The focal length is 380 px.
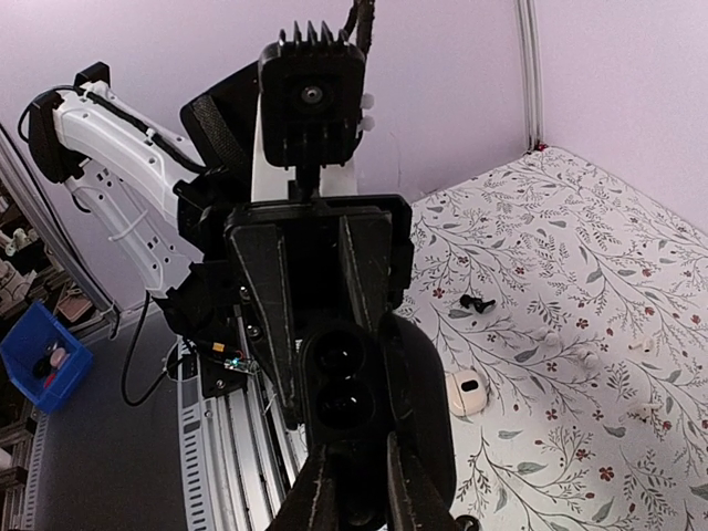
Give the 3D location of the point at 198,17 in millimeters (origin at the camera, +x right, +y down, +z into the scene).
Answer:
(-245, -384, 468)

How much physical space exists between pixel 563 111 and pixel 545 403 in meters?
0.62

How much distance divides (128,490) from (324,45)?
564mm

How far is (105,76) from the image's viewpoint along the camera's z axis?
0.30 metres

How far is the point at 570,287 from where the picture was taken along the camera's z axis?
18.48 inches

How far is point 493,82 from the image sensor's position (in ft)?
2.31

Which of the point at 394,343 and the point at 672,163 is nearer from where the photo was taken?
the point at 394,343

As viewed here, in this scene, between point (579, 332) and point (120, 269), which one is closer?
point (579, 332)

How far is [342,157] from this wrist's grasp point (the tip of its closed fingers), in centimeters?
10.4

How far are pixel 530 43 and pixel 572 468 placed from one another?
0.77m

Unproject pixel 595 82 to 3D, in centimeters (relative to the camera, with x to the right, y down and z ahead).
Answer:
(45.7, -34.3, 56.0)

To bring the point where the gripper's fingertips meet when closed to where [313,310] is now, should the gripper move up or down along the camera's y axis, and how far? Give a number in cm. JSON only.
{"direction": "up", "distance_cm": 3.2}

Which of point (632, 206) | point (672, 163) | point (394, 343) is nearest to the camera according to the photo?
point (394, 343)

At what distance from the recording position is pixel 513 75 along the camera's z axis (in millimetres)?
708

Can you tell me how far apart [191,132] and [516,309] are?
43.3cm

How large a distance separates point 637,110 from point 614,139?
9.1 centimetres

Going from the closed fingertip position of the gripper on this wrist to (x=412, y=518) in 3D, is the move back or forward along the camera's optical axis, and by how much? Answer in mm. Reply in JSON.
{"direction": "back", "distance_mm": 34}

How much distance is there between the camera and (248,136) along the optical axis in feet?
0.67

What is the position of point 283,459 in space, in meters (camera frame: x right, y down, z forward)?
(-0.084, 0.231, 0.397)

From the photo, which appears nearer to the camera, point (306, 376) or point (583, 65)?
point (306, 376)

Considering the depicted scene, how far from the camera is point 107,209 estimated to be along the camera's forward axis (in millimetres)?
366

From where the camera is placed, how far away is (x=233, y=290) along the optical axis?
17.5 cm

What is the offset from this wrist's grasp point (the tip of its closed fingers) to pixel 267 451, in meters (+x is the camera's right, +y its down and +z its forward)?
(-0.108, 0.175, 0.315)

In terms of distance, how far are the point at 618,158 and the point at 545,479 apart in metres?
0.60

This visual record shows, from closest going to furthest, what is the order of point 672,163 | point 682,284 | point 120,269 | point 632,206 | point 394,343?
point 394,343 → point 682,284 → point 672,163 → point 632,206 → point 120,269

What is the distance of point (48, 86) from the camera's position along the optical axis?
0.43 meters

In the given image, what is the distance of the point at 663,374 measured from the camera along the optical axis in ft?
1.08
